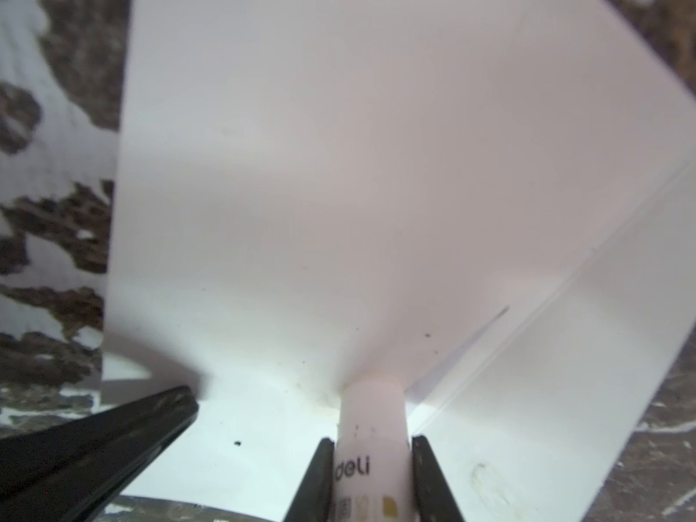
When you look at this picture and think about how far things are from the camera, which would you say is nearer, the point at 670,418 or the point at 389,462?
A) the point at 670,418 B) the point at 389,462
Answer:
B)
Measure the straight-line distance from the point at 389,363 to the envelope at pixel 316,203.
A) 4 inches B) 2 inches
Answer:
B)
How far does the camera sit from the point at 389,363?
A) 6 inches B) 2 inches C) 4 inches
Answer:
C)
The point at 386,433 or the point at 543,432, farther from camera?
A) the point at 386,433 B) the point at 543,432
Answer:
B)
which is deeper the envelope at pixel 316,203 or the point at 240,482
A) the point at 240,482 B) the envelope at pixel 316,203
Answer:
A)
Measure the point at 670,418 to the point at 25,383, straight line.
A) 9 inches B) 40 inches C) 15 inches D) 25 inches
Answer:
A)
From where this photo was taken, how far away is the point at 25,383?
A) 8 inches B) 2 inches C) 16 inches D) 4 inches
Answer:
D)
